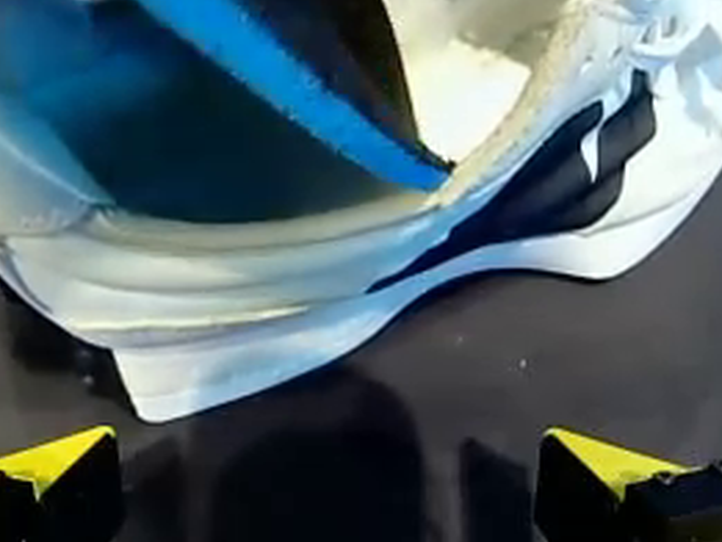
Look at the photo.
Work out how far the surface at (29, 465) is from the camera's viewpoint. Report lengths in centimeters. 8.1 cm
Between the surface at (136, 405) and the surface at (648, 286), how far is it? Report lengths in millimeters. 175 mm
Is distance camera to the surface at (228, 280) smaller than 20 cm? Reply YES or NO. YES
